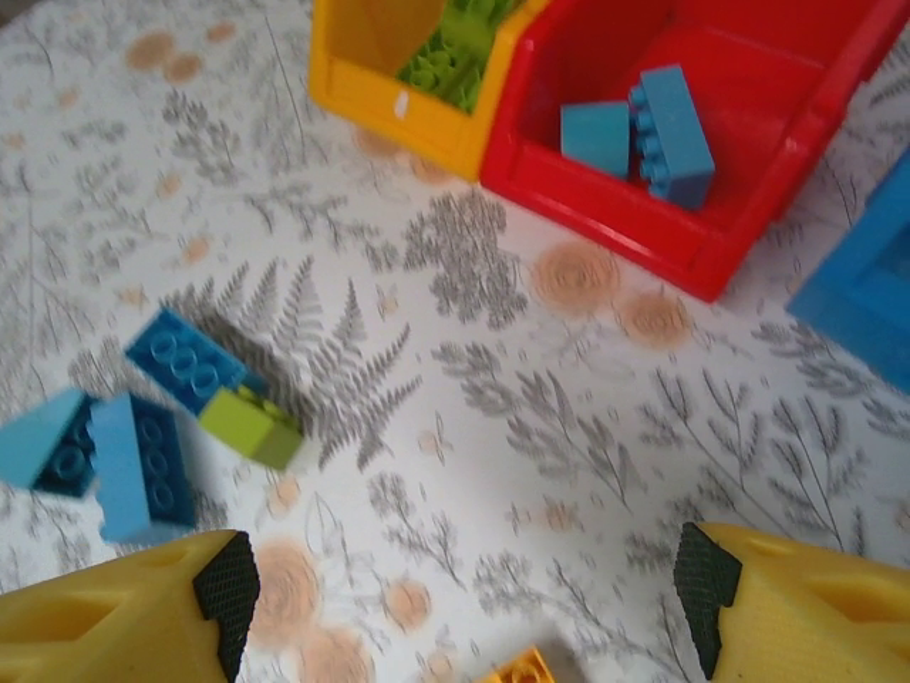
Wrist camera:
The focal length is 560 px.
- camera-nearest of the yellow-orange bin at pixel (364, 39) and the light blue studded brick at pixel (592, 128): The light blue studded brick
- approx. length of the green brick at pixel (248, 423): 4.3 cm
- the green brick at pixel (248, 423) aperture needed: 2.3 cm
